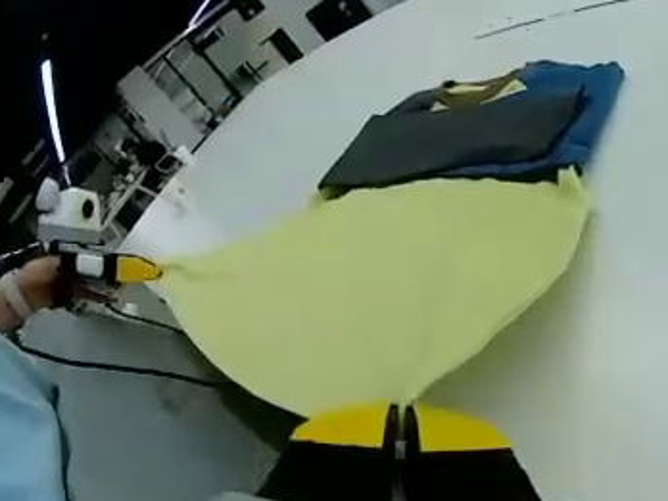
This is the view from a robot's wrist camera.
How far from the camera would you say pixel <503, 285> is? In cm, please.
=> About 19.3 cm.
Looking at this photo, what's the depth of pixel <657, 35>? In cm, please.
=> About 27.3 cm.
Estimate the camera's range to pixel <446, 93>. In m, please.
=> About 0.448 m.
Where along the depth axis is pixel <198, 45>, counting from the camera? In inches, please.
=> About 222.2 in.
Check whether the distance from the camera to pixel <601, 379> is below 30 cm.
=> Yes.
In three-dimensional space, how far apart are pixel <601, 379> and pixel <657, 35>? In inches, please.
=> About 14.4 in.
